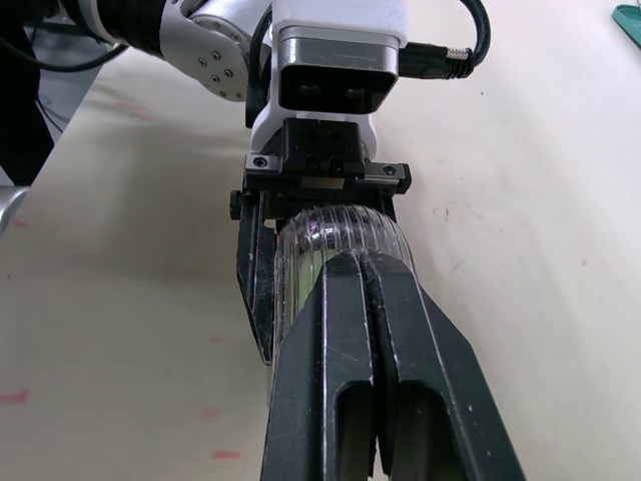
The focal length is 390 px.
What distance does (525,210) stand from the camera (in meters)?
0.304

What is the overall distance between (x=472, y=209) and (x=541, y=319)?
9.0 centimetres

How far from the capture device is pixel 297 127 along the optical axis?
6.34 inches

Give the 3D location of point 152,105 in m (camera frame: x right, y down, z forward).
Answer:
(-0.128, -0.102, 0.292)

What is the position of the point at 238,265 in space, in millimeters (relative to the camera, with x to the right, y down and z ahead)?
(-32, 9, 151)

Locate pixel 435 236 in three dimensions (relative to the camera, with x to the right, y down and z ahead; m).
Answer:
(0.077, -0.003, 0.266)

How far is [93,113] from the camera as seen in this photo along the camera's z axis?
0.277 metres

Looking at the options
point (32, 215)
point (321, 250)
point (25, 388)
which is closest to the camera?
point (321, 250)

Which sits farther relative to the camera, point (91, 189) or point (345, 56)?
point (91, 189)

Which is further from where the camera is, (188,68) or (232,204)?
(188,68)

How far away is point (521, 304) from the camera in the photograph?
250mm

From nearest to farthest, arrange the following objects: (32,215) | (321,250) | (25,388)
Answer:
(321,250)
(25,388)
(32,215)

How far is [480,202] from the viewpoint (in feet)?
0.974

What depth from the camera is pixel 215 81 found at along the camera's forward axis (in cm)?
22.8

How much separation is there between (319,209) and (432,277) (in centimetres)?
14.2

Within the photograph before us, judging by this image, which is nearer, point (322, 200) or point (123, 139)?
point (322, 200)

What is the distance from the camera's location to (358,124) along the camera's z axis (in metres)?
0.169

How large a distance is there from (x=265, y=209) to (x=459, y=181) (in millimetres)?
198

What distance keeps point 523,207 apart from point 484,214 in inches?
1.60

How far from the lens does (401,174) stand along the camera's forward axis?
0.553ft

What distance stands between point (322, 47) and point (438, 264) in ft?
0.560

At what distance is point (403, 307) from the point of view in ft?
0.220
